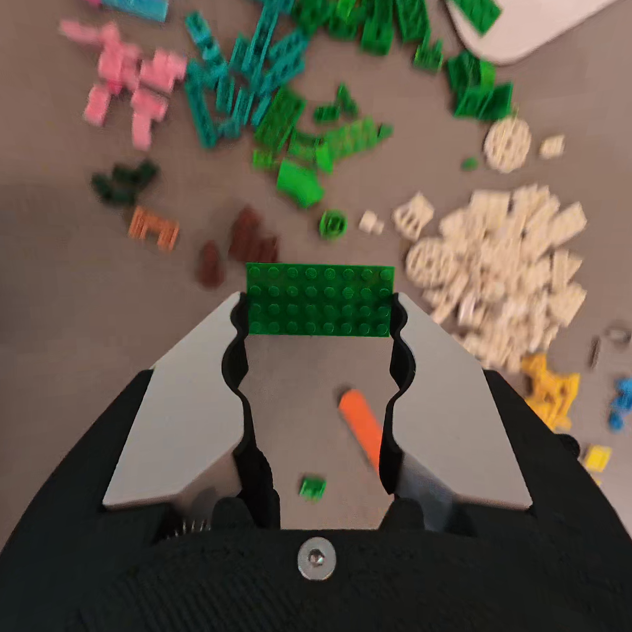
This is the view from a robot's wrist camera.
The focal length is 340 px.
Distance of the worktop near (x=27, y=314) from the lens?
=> Approximately 19.9 cm.
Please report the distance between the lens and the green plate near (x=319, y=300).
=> Approximately 14.9 cm.
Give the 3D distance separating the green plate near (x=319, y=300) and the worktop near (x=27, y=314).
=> Approximately 17.6 cm.
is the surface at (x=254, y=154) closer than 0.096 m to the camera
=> Nope.
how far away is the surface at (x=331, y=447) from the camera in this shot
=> Approximately 23.4 cm.
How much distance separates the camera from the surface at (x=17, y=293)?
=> Approximately 19.6 cm.
